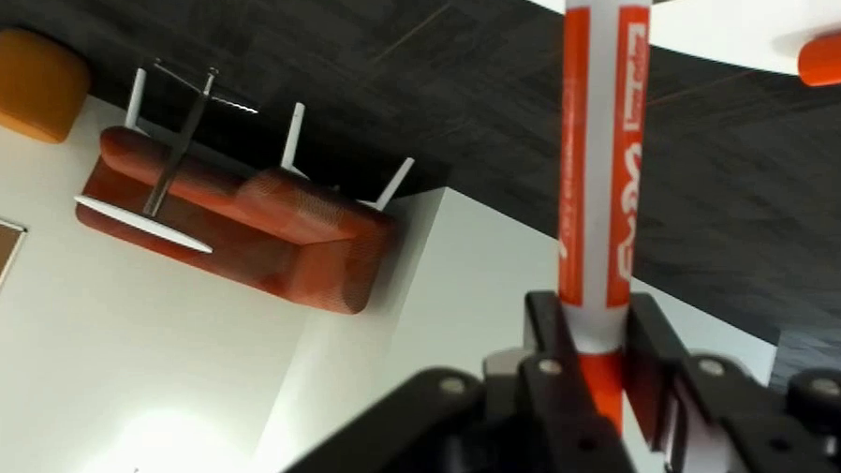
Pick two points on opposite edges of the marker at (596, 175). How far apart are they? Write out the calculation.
Physical size ≈ 1.7 cm
Edge pixels: (562, 175), (640, 177)
Apparent size = √((640 − 562)² + (177 − 175)²) = 78 px
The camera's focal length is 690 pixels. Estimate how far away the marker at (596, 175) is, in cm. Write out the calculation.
Depth = focal length × physical size / apparent size = 690 × 1.7 / 78 = 15.0 cm
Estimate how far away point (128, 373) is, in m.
4.45
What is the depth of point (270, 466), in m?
4.55
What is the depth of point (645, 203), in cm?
312.9
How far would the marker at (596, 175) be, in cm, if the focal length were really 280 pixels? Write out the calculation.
Depth = focal length × physical size / apparent size = 280 × 1.7 / 78 = 6.1 cm
